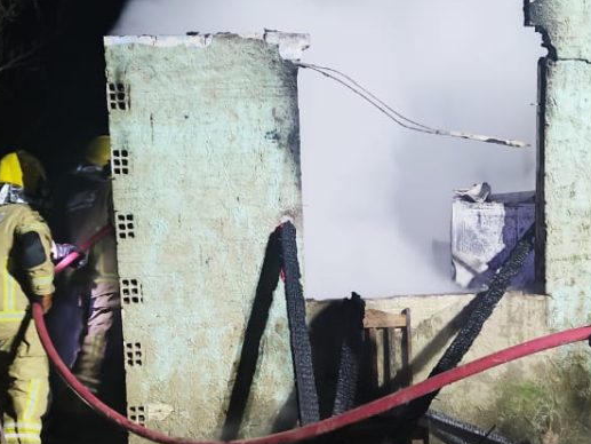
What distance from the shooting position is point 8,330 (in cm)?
617

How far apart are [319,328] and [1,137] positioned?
659 cm

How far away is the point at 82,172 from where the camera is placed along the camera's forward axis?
267 inches

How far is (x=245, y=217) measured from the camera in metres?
5.63

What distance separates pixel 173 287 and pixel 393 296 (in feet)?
5.20

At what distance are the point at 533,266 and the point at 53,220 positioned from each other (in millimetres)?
4914

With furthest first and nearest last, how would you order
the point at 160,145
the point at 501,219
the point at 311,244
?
the point at 311,244 > the point at 501,219 > the point at 160,145

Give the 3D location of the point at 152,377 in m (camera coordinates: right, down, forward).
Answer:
(-0.99, 1.11, 5.70)

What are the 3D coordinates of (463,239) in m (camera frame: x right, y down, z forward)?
(1.79, 0.19, 8.25)

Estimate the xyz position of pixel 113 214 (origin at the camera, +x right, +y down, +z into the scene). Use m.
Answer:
(-1.21, -0.03, 5.68)

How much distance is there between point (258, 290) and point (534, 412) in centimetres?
233

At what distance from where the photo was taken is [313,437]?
16.2 feet

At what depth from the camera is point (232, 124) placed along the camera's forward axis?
561 centimetres

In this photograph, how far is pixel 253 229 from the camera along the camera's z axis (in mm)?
5629

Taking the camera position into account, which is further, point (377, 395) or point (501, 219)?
point (501, 219)

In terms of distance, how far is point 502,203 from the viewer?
8.05 meters

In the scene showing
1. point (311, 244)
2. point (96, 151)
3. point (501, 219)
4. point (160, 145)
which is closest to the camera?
point (160, 145)

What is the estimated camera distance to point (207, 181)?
5617 mm

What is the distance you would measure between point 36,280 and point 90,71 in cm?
731

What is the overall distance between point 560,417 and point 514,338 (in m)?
0.77

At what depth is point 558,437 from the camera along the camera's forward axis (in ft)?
19.1

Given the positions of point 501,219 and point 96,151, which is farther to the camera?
point 501,219

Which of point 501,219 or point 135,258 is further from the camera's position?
point 501,219
